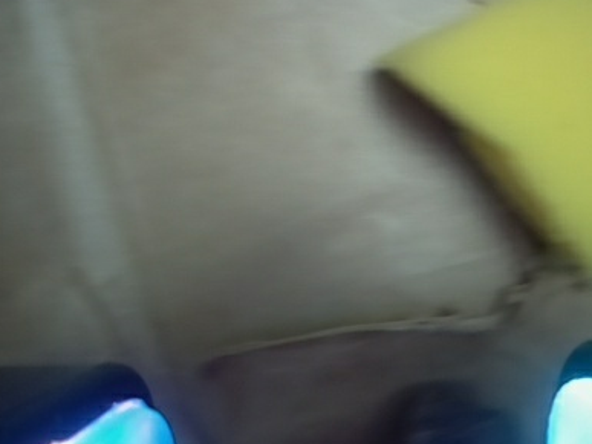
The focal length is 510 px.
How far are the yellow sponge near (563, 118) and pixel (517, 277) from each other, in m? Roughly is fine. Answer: ~0.04 m
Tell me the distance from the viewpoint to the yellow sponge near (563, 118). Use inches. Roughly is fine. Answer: ~3 in
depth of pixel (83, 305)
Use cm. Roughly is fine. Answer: ~13 cm
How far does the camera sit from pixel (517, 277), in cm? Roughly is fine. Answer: ~11 cm
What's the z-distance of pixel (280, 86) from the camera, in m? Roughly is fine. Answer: ~0.12 m
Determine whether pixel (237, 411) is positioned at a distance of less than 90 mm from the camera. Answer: Nope
